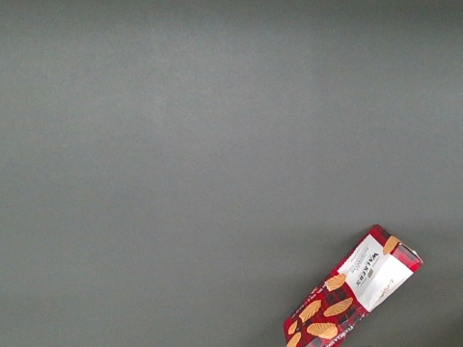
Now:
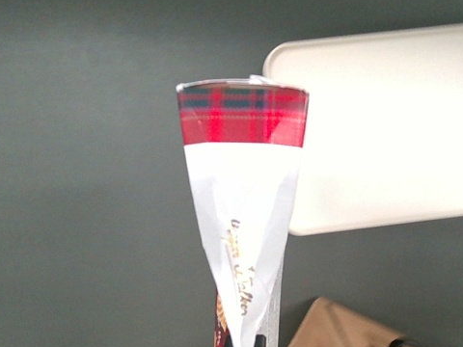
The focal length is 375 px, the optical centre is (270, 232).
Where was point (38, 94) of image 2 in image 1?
[266, 82]
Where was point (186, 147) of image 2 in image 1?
moved
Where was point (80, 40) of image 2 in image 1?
[313, 28]
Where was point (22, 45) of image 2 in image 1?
[258, 35]
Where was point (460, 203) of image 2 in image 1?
out of view
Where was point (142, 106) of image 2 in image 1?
[367, 92]
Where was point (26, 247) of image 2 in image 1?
[236, 236]
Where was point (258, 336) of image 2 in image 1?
on the gripper
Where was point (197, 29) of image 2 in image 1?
[429, 12]
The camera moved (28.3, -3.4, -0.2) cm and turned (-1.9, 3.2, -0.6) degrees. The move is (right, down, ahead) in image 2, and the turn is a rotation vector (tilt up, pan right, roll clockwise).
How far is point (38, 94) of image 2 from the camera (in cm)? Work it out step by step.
Same point in image 1: (266, 82)
Lens distortion: small
Corrected for the turn = (266, 82) rotated by (1.9, -3.2, 0.6) degrees = (246, 67)
Shift in x = 246 - 38 = 208 px
Pixels from centre = 246 - 270 = -24 px
Depth = (focal length × move right - pixels from centre × move ahead) / shift = (375 × 28.3 - (-24) × (-0.2)) / 208 = (10612.5 - 4.8) / 208 = 10607.7 / 208 = 51.0 cm
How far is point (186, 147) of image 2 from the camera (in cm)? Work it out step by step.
Same point in image 1: it moved, so can't triangulate
Estimated depth ≈ 12.9 cm
